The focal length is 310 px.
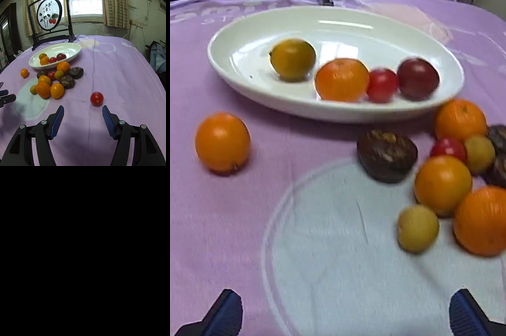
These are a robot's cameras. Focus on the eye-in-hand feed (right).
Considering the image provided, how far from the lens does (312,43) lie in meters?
0.344

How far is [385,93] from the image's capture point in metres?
0.255

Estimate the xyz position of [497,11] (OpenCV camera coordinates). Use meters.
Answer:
(0.671, -0.706, 1.088)

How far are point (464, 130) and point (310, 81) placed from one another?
0.144m

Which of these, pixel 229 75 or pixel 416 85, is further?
pixel 416 85

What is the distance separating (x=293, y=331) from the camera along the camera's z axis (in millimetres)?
134

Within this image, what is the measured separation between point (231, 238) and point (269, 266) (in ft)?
0.096

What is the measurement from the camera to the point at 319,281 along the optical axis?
15.5 centimetres

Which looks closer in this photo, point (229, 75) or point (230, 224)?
point (230, 224)

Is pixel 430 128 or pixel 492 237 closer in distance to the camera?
pixel 492 237

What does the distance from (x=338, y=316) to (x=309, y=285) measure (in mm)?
23

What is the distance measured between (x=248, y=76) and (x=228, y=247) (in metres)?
0.174

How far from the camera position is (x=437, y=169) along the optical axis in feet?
0.606

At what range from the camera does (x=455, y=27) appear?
476 mm

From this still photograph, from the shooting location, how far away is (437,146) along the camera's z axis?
0.706 feet

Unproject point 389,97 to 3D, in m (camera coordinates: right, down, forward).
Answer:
(0.044, -0.061, 0.259)

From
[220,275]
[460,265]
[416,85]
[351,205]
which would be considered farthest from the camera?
[416,85]

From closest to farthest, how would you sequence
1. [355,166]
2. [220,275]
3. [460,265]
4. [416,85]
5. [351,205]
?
[220,275] → [460,265] → [351,205] → [355,166] → [416,85]

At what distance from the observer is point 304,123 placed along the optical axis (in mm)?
243

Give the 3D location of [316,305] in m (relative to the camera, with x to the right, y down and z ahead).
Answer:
(-0.011, 0.069, 0.145)

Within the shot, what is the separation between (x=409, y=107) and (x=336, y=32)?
210mm

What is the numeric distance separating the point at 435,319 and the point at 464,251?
52mm

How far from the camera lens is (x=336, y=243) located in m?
0.173
